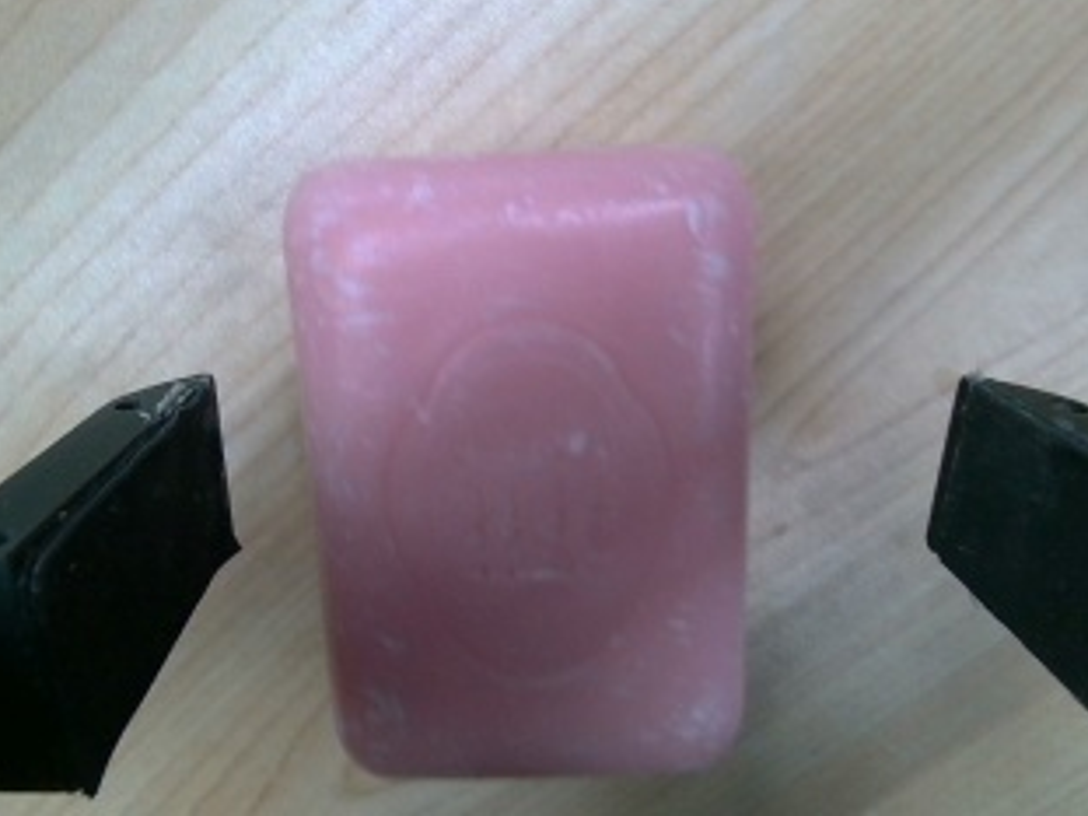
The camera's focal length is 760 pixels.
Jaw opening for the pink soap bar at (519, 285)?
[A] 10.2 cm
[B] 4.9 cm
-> [B] 4.9 cm
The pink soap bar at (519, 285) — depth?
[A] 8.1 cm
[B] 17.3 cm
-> [A] 8.1 cm
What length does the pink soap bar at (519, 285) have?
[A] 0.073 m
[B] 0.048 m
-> [A] 0.073 m
